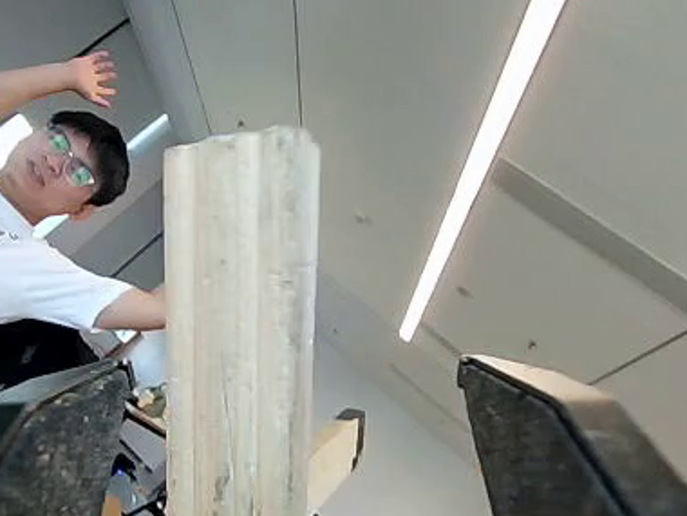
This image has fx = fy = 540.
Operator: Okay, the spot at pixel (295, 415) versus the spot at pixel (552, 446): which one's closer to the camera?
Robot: The spot at pixel (552, 446)
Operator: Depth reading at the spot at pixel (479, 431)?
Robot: 0.099 m
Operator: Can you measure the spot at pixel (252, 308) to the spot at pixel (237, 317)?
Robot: 0.003 m
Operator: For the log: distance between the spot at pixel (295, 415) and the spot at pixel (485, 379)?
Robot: 0.035 m
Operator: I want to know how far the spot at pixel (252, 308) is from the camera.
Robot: 0.100 m
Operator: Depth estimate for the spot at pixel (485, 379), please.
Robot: 0.098 m
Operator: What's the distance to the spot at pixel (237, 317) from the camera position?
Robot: 0.099 m
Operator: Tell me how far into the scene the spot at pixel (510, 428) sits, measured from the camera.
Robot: 0.083 m
